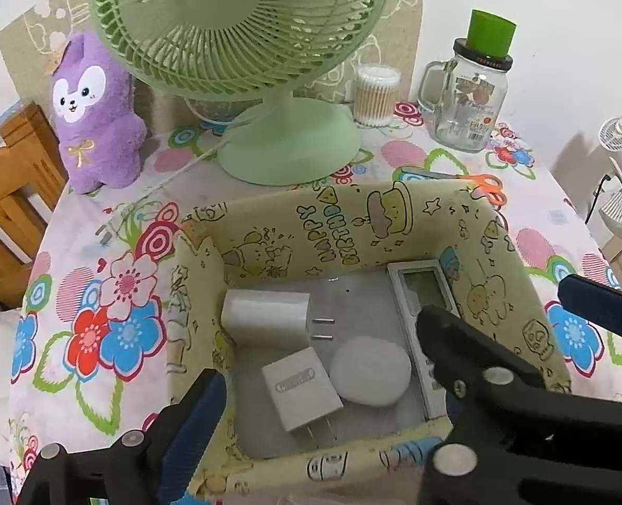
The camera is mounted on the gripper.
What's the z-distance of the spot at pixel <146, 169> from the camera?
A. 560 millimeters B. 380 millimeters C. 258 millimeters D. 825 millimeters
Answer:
B
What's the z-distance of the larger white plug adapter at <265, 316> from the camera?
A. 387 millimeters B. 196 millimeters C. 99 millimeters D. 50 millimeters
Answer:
B
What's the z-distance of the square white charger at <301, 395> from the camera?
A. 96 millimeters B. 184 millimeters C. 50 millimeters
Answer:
B
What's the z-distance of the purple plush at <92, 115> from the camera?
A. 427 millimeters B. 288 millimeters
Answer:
B
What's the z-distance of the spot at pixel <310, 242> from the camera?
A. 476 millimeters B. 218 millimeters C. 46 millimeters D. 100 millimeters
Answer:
B
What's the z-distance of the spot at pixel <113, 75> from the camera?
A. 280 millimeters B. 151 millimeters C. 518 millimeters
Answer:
A
